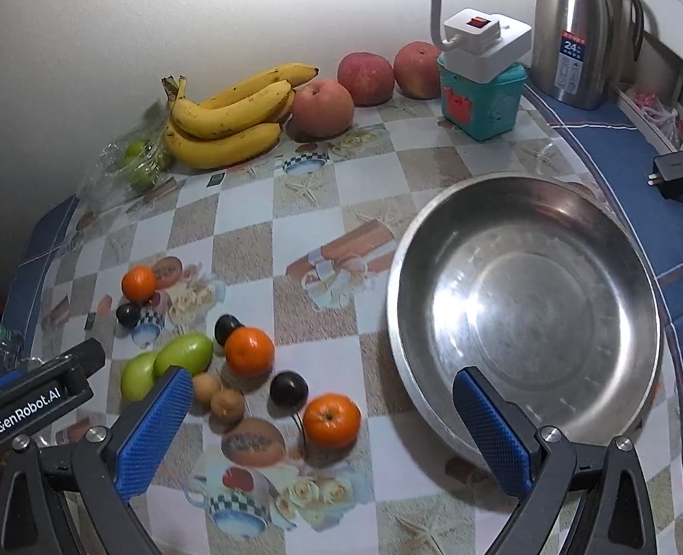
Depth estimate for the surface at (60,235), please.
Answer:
41.5 centimeters.
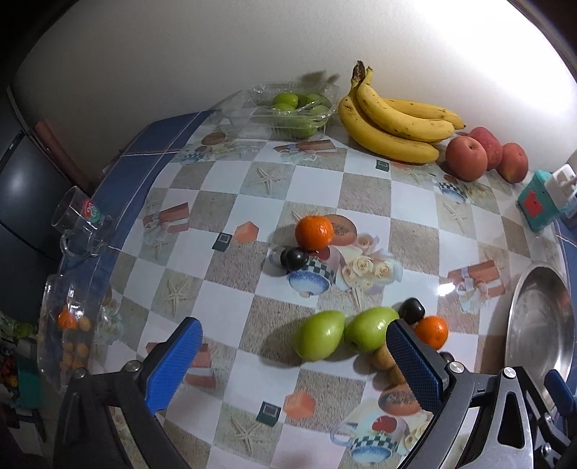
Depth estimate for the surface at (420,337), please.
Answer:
17.0 centimeters.
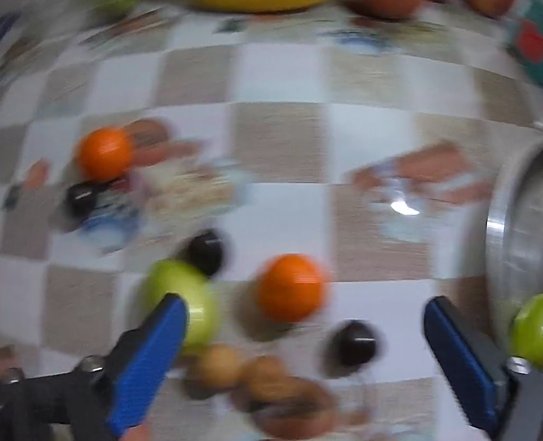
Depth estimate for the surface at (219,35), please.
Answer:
24.5 centimeters.
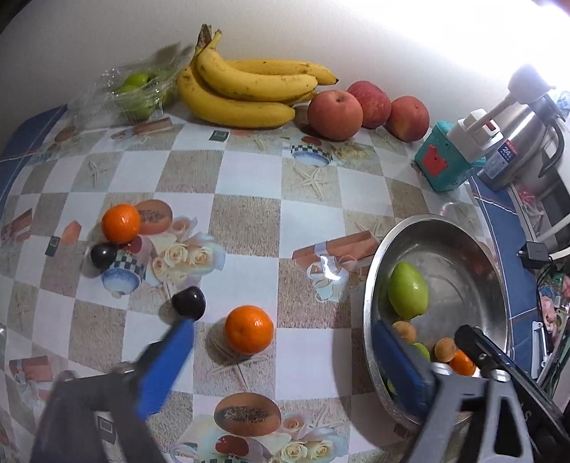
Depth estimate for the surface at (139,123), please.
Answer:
27.5 centimeters.
